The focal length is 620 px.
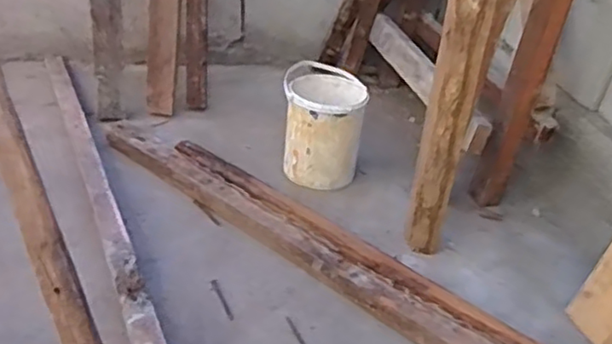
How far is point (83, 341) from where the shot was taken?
65.7 centimetres

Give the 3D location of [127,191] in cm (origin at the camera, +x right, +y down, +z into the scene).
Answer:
(-37.4, 4.4, 132.1)

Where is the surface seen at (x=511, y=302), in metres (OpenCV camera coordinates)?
(0.386, 0.245, 1.121)

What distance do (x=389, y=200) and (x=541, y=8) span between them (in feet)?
1.60

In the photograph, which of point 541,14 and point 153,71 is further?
point 153,71

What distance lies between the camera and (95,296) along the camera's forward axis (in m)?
1.05

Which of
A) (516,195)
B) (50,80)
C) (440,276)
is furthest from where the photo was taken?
(50,80)

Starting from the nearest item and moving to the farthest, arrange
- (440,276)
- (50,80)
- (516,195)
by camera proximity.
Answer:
(440,276)
(516,195)
(50,80)

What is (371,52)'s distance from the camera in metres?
1.99

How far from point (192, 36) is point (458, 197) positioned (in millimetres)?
772

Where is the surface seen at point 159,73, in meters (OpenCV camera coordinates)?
(-0.364, -0.241, 1.607)

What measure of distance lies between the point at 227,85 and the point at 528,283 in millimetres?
1038

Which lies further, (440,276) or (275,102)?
(275,102)

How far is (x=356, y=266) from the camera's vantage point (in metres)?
1.09

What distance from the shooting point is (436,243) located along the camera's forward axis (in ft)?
3.92

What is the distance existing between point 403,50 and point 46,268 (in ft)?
3.86

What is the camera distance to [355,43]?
6.000ft

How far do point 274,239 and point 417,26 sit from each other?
0.90 meters

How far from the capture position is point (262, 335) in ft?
3.23

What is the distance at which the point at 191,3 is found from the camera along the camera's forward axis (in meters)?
1.60

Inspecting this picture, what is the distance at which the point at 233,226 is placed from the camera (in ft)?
4.00

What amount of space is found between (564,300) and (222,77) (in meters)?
1.16
